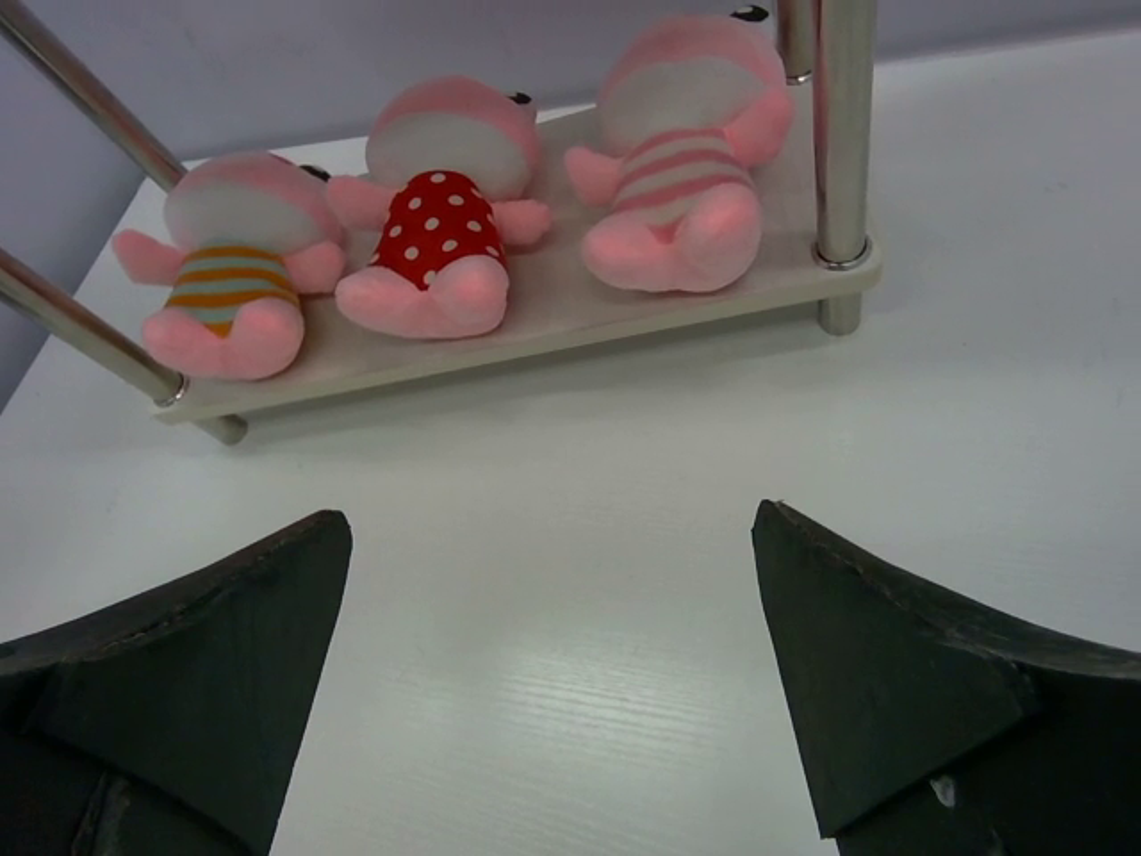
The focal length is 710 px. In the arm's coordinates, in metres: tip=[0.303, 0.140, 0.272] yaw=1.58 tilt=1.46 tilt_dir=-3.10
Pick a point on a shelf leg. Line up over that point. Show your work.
Shelf leg: pixel (25, 289)
Spot straight below the gripper: (729, 734)
Offset right in the image ≈ -0.344 m
Offset up in the image ≈ 0.227 m
Image right, in the arm's axes = (cos(yaw), sin(yaw)) = (cos(1.58), sin(1.58)) = (-0.009, 1.000)
Image up, in the arm's axes = (-sin(yaw), cos(yaw)) = (-1.000, -0.009)
Move = offset right · image right + offset up · image up = -0.344 · (-0.009, 1.000) + 0.227 · (-1.000, -0.009) = (-0.224, -0.346) m
Goal = tip + move = (0.303, 0.140) + (-0.224, -0.346) = (0.079, -0.206) m
Length of the move = √((-0.224)² + (-0.346)²) = 0.412 m
Already lined up (within 0.02 m)? 0.412 ≥ 0.02, so no
